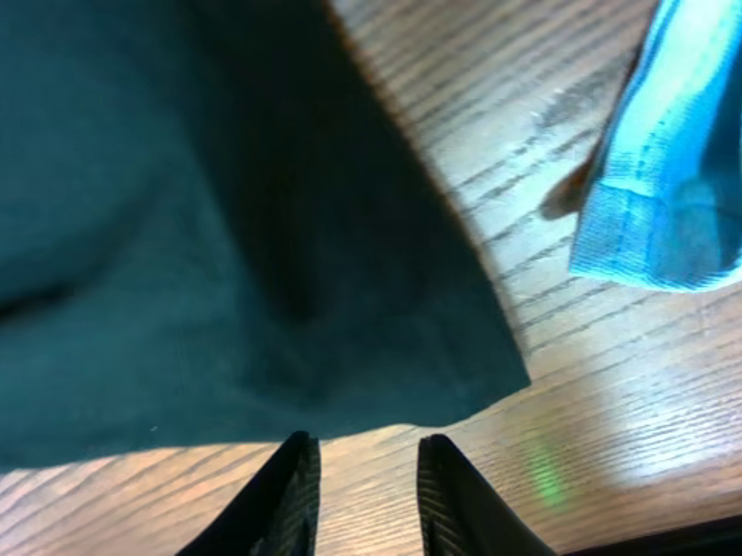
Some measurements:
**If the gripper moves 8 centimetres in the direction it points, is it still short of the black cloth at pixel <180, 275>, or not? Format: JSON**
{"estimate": false}

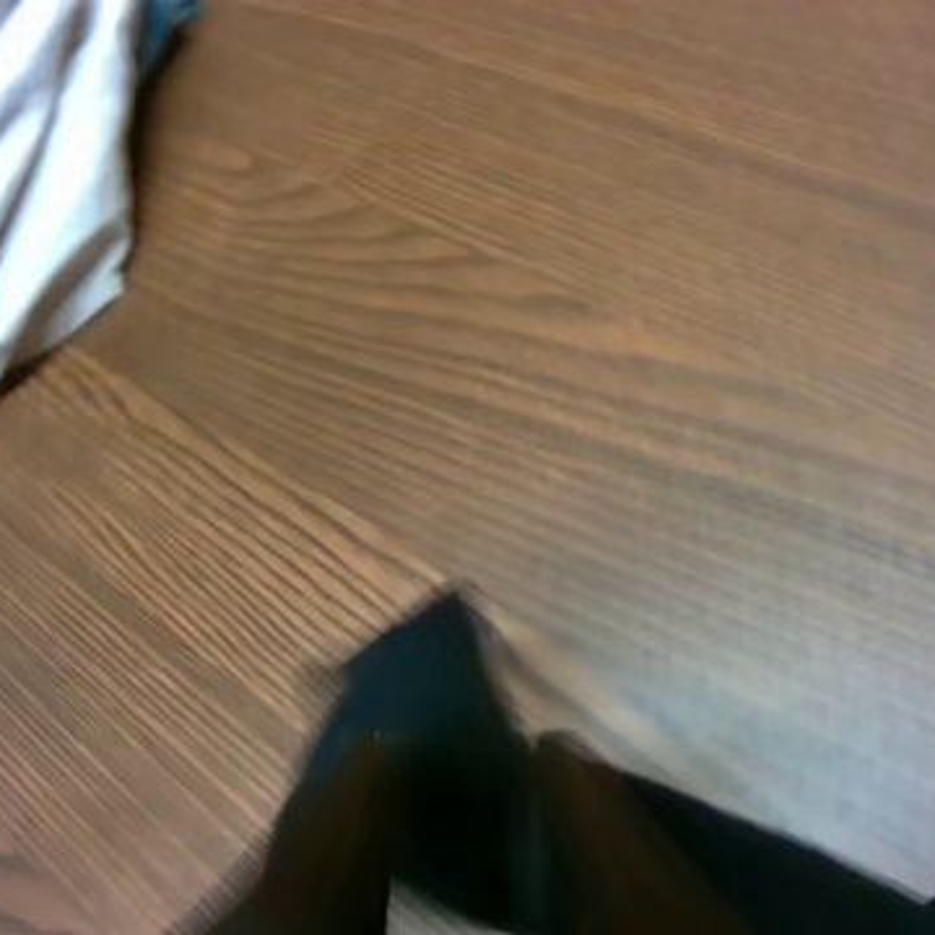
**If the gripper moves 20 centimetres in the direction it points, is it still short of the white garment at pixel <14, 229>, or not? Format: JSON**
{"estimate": true}

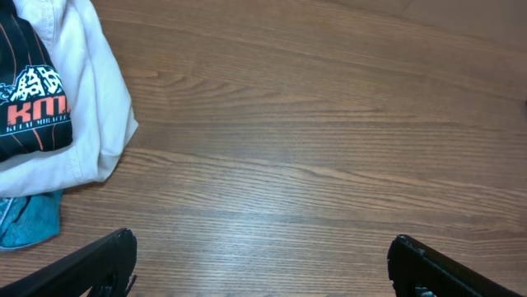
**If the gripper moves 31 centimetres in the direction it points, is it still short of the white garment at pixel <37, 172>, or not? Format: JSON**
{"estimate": false}

